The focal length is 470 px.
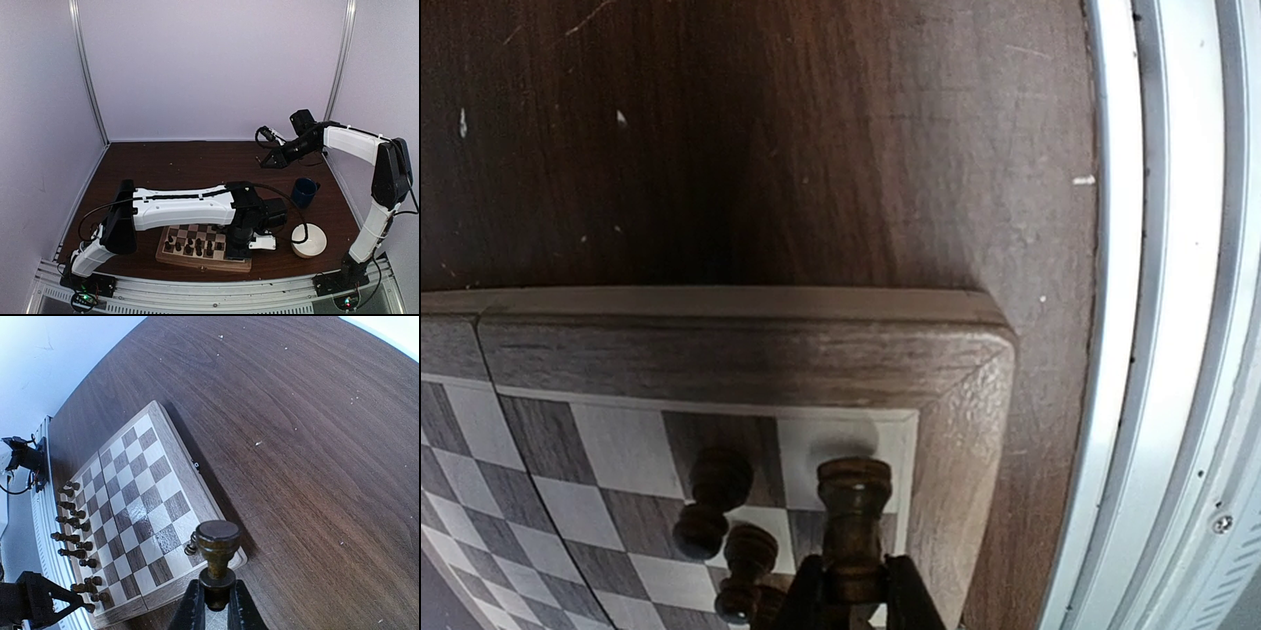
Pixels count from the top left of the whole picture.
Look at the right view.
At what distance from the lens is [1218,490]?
13.2cm

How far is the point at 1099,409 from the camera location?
0.126 meters

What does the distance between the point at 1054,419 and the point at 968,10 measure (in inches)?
4.55

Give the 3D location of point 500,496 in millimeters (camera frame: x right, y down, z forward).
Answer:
(-126, 65, 132)

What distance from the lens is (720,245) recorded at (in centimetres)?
11.8

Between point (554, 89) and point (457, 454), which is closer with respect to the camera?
point (554, 89)

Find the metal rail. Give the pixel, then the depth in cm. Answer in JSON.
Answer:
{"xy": [1146, 335], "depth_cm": 11.6}

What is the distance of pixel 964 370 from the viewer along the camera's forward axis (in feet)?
0.322

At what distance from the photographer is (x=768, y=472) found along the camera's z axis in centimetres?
11.3

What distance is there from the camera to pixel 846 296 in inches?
4.41

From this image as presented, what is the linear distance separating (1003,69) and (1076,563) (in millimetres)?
178

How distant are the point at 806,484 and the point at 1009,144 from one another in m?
0.098

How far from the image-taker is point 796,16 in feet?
0.312

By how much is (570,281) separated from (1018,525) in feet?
0.557

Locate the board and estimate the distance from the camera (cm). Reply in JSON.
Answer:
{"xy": [742, 360], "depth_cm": 10.1}

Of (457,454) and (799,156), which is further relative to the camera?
(457,454)

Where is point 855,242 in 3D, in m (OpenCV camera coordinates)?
(0.004, -0.018, 0.115)

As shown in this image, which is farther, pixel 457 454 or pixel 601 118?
pixel 457 454

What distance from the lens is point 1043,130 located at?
10.0cm
